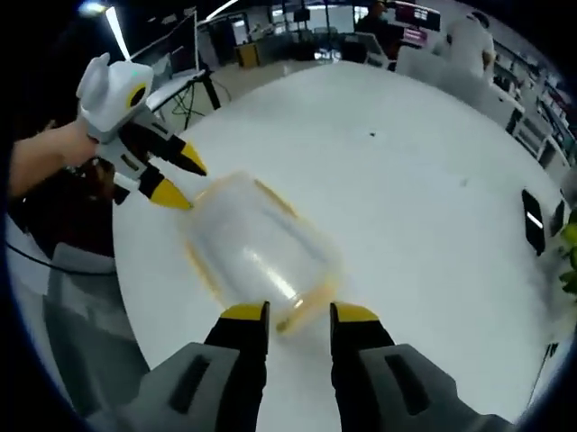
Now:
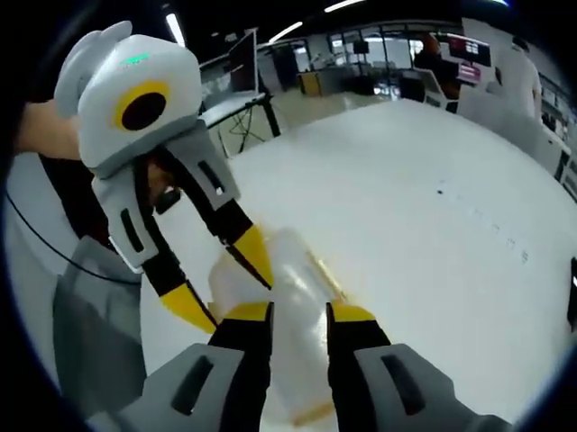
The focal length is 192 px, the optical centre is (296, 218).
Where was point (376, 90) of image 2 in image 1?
[316, 55]
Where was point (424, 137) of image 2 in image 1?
[360, 92]
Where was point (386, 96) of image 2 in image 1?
[326, 60]
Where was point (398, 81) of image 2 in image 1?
[340, 45]
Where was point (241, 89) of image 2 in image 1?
[181, 69]
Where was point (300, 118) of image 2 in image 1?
[239, 90]
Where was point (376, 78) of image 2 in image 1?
[317, 44]
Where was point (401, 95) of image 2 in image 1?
[342, 58]
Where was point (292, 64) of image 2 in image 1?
[230, 38]
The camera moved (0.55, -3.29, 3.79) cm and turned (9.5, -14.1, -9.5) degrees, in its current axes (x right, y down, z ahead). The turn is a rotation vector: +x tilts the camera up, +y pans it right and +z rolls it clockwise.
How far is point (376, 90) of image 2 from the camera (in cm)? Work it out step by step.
In image 1: (316, 55)
Lens distortion: too large to triangulate
Estimated depth ~ 349.5 cm
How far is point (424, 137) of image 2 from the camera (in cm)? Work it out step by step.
In image 1: (360, 92)
Lens distortion: too large to triangulate
Estimated depth ~ 40.9 cm
